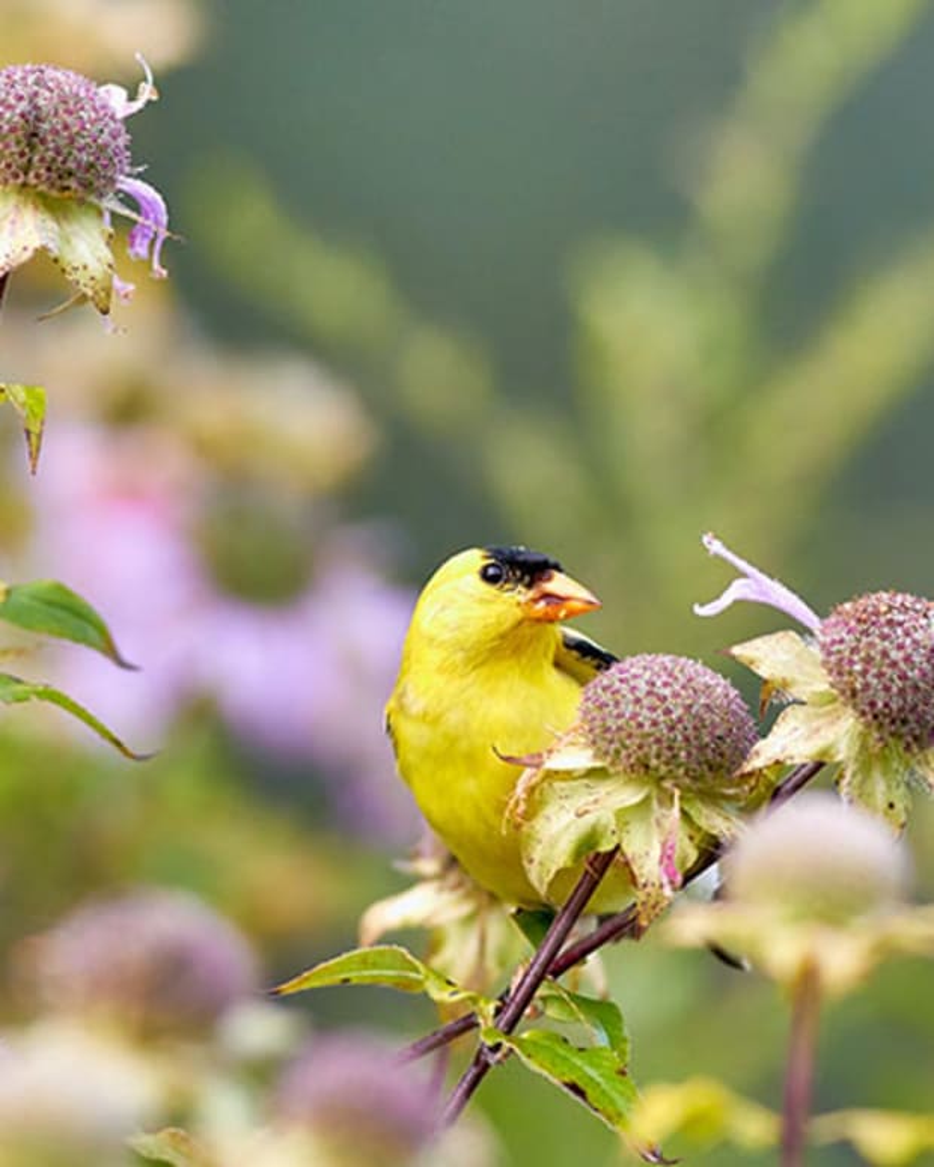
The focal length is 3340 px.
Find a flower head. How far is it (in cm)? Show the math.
Pixel: (639, 780)
Endpoints: (546, 898), (723, 678)
Span in the image = sqrt((723 - 546)^2 + (898 - 678)^2) = 282 px
Physical span ≈ 6.9 cm
Distance = focal length * physical span / span in the image = 3340 * 6.9 / 282 = 81.7 cm
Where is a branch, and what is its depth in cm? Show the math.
Pixel: (604, 928)
Endpoints: (402, 1060), (821, 768)
Span in the image = sqrt((821 - 402)^2 + (1060 - 768)^2) = 511 px
Physical span ≈ 12.0 cm
Distance = focal length * physical span / span in the image = 3340 * 12.0 / 511 = 78.4 cm
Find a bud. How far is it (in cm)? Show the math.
Pixel: (146, 962)
Endpoints: (33, 958), (255, 967)
Span in the image = sqrt((255 - 33)^2 + (967 - 958)^2) = 222 px
Physical span ≈ 4.3 cm
Distance = focal length * physical span / span in the image = 3340 * 4.3 / 222 = 64.7 cm
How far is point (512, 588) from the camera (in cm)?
110.5
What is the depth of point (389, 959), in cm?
77.8
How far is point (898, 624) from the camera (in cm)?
80.3
